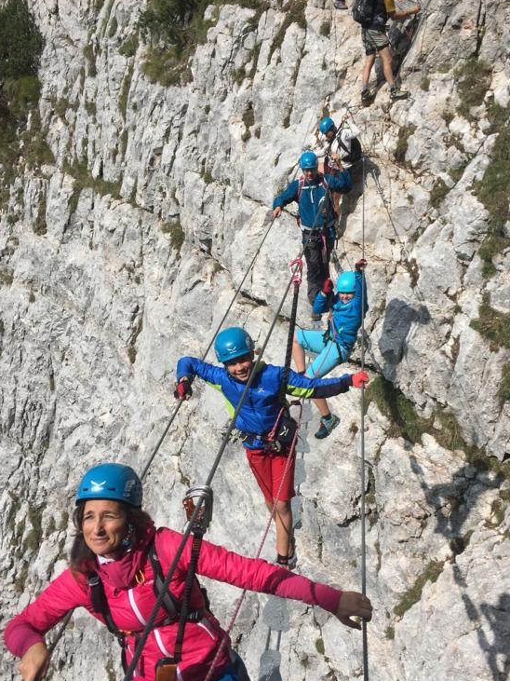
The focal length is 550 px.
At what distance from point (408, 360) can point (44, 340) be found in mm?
20225

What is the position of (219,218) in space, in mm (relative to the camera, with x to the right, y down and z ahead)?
(-1116, -3802, 17262)

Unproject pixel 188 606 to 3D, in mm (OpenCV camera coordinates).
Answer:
(-496, 1988, 4124)

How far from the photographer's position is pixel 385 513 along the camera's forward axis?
1035cm

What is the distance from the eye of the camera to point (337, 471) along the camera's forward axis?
1170cm

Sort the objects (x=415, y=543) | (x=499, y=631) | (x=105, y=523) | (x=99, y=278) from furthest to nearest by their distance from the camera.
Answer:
(x=99, y=278), (x=415, y=543), (x=499, y=631), (x=105, y=523)

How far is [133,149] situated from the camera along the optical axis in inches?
848

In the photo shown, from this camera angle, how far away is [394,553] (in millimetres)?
10051

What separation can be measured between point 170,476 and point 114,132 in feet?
46.4

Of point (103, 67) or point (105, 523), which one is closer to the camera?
point (105, 523)

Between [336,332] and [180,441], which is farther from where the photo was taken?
[180,441]

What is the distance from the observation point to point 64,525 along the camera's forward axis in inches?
1001

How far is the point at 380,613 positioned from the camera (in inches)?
402

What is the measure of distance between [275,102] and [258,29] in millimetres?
2877

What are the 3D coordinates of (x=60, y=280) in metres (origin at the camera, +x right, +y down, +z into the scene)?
(-8.96, -2.74, 25.52)

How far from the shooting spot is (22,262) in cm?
2740

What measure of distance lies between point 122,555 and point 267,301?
11.1 meters

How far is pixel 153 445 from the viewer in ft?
62.4

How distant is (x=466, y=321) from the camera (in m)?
9.47

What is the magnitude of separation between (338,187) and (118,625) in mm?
9759

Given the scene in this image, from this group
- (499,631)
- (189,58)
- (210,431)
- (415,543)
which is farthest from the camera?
(189,58)

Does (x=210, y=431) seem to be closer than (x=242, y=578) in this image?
No

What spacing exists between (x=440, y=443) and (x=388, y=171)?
5.81 meters
